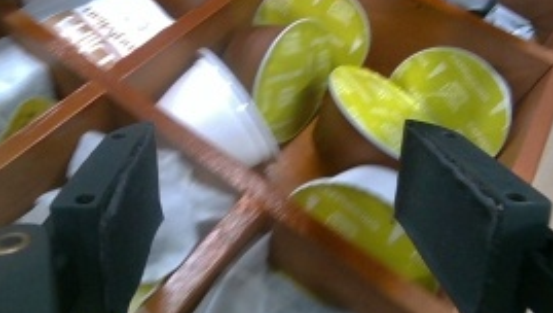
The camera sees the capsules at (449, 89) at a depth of 18.6 centimetres.
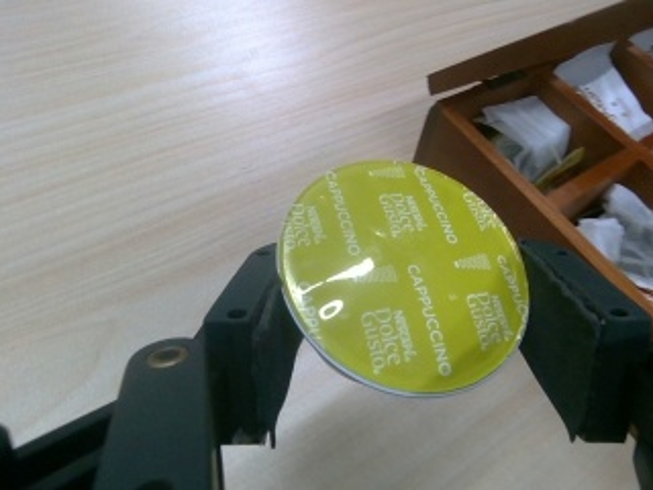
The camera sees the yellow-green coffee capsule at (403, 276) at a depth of 7.6 centimetres.
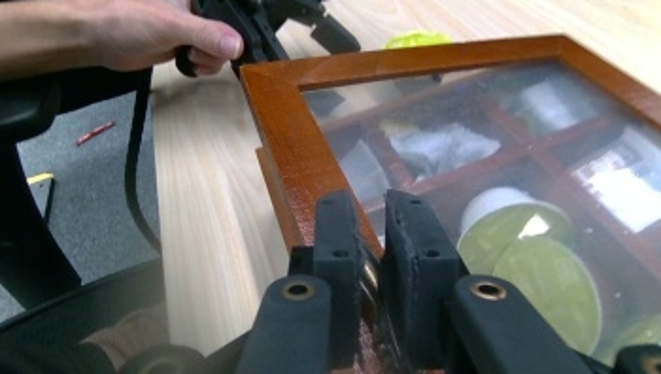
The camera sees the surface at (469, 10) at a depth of 39.2 centimetres.
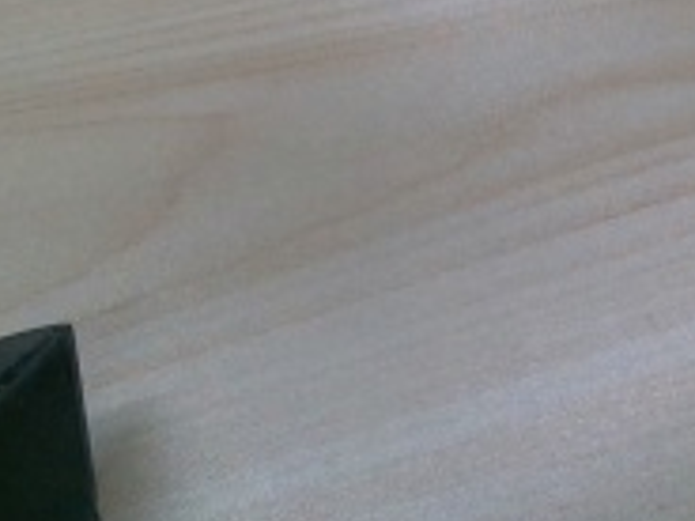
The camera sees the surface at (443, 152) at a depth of 12.3 centimetres.
